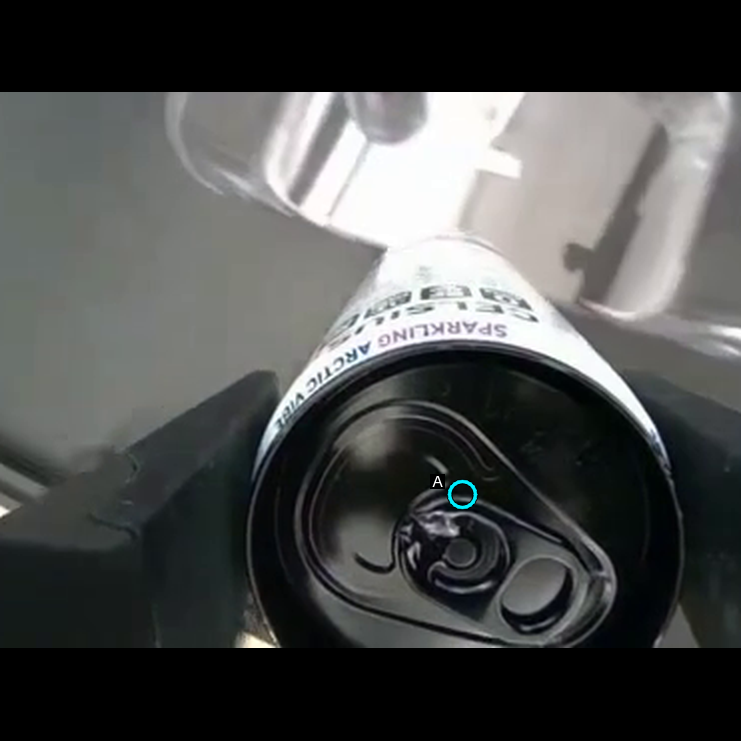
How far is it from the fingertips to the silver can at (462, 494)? 26mm
